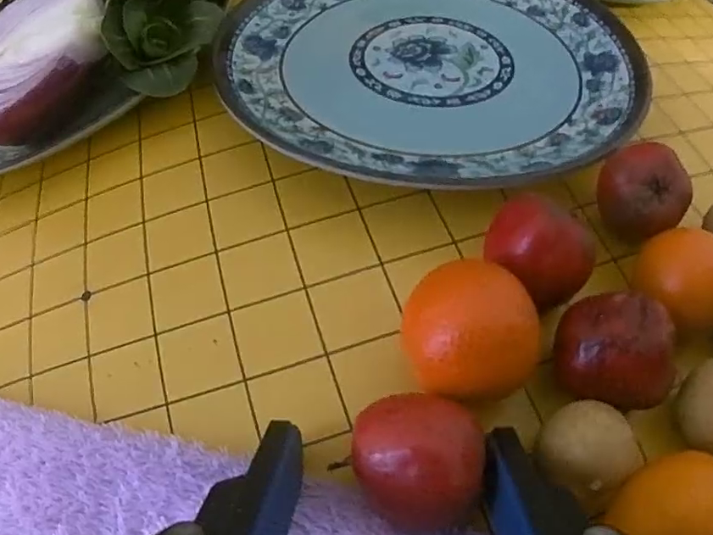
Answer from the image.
Suppose the red apple gets packed so it sits right over the red onion. In the photo, does the red apple move right or left?
Options: left | right
left
Which side should I shove the red onion from, right or left, so it slides out of the frame across the more distant side edge?
Options: left | right
left
If the robot must leave behind whichever item appears nearer the top of the photo, which of the red apple or the red onion does it take?
Options: the red apple | the red onion
the red apple
Suppose both were swapped for identical balls at the same spots. Which ball would appear larger, the red onion or the red apple?
Options: the red apple | the red onion
the red apple
